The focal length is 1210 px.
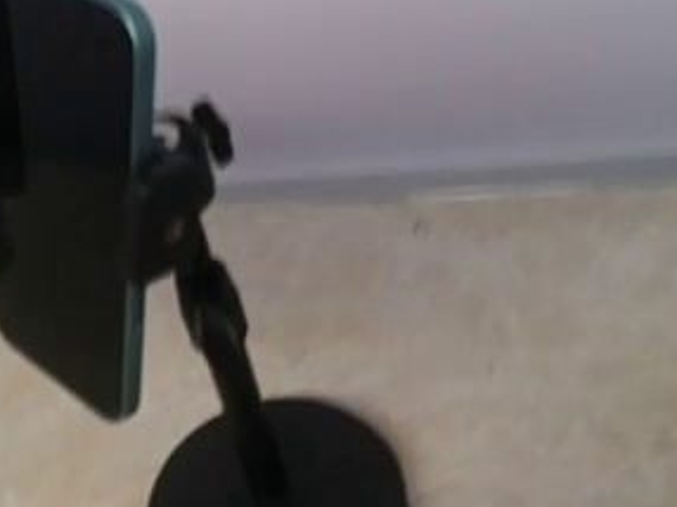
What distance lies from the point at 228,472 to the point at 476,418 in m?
0.115

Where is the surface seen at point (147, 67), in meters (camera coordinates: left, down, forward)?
(0.050, -0.049, 0.315)

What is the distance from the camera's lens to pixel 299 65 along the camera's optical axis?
654 mm

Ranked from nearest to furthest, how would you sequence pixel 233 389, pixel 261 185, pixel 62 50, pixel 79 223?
pixel 62 50, pixel 79 223, pixel 233 389, pixel 261 185

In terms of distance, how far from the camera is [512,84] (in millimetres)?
653

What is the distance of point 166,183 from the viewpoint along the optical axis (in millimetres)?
333

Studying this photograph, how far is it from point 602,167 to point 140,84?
405 mm

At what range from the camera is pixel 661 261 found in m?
0.601

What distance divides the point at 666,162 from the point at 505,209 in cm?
9.9

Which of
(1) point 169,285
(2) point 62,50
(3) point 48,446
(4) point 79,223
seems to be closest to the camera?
(2) point 62,50

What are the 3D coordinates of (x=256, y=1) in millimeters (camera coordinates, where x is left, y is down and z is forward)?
(43, -133, 627)

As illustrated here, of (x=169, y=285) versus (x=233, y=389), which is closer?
(x=233, y=389)

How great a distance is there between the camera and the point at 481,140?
2.238 feet

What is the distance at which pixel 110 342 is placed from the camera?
1.211 feet

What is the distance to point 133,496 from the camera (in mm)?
539

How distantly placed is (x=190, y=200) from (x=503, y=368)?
0.865 ft

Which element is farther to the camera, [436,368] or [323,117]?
[323,117]

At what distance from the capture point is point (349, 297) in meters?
0.613

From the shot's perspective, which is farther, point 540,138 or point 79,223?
point 540,138

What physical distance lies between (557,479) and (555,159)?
226mm

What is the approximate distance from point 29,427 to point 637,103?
1.200 ft

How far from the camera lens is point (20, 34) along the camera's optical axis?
0.341m

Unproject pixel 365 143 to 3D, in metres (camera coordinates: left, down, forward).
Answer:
(-0.016, -0.063, 0.687)
